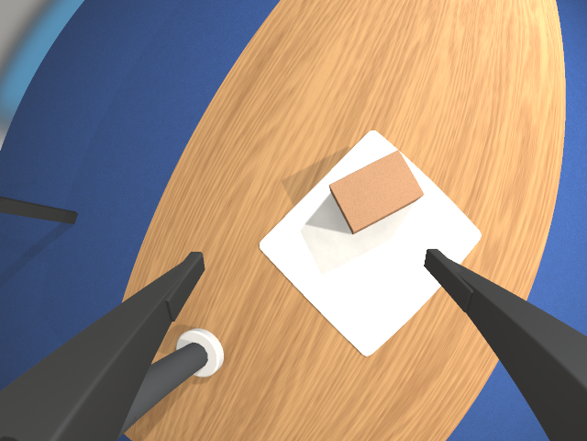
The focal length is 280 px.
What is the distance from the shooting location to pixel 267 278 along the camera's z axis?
1.479 ft

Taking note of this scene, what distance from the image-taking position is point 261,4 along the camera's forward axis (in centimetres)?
161.3

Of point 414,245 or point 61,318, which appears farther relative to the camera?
point 61,318

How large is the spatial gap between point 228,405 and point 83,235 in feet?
6.22

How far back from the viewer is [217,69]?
1590mm

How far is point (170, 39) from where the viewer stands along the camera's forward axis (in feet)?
5.69

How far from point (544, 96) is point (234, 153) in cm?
66.1

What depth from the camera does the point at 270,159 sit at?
18.69 inches

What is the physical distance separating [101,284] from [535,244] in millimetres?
2158

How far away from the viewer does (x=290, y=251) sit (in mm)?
447

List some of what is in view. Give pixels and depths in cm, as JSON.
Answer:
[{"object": "box", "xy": [376, 191], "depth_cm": 38.3}]

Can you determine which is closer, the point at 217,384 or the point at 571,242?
the point at 217,384

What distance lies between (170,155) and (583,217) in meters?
2.58

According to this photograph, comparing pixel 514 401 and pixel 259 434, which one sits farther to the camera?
pixel 514 401

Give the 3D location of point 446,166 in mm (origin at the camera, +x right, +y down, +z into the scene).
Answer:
(255, -90, 416)

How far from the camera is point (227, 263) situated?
1.533 feet

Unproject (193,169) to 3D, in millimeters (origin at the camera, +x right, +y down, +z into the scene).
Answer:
(-188, -96, 502)

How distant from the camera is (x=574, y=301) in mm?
1004
